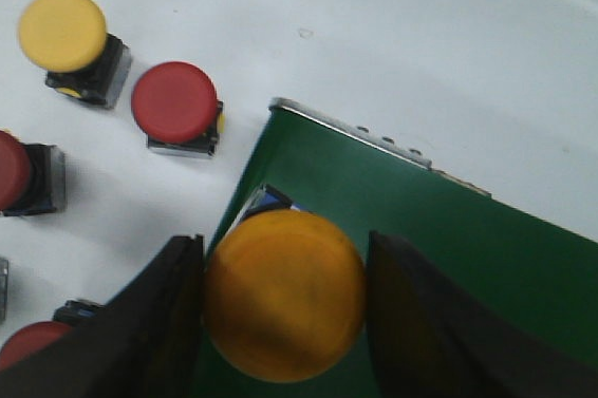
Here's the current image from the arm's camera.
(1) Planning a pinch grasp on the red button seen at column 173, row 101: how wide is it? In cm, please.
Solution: around 3.8 centimeters
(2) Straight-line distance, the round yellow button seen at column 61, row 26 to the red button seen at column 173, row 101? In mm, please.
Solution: around 60 millimeters
